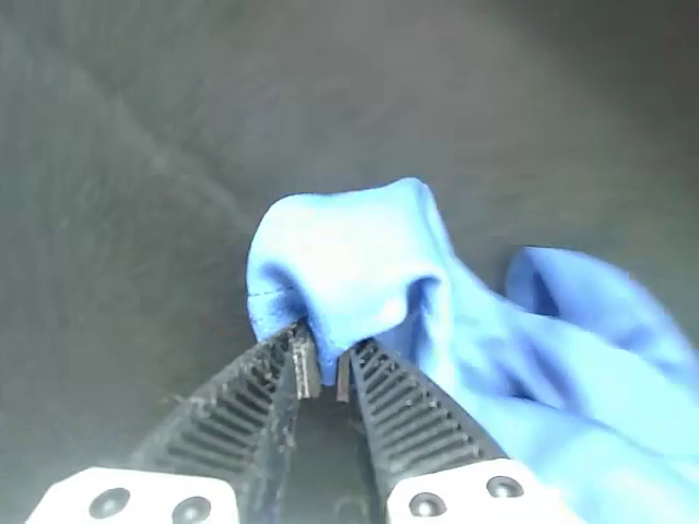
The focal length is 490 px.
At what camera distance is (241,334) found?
22.9 cm

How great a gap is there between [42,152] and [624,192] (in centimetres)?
26.7

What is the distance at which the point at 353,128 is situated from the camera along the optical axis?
0.736ft

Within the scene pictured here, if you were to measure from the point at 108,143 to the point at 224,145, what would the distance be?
54 mm

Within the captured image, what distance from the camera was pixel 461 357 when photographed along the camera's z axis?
0.179 metres

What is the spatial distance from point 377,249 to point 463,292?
0.227 feet

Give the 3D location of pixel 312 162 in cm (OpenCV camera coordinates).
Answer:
(-1.4, -4.1, 22.6)

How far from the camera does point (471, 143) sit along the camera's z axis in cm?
22.3

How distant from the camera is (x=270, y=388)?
106 millimetres

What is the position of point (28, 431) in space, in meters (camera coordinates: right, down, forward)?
(-0.147, 0.084, 0.232)

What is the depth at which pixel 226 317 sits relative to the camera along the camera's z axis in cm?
23.0

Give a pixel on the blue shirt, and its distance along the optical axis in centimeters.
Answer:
(350, 263), 12.5 centimeters

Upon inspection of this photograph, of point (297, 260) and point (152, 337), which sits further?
point (152, 337)

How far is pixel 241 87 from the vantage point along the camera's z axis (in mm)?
227

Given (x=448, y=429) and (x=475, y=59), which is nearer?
(x=448, y=429)

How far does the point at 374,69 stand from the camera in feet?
0.733

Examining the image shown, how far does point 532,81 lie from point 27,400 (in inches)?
10.74

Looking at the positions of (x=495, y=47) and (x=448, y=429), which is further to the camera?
(x=495, y=47)
